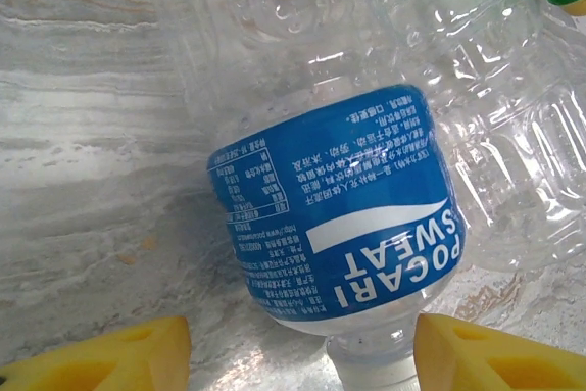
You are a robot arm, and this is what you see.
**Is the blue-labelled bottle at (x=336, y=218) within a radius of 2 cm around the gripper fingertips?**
nope

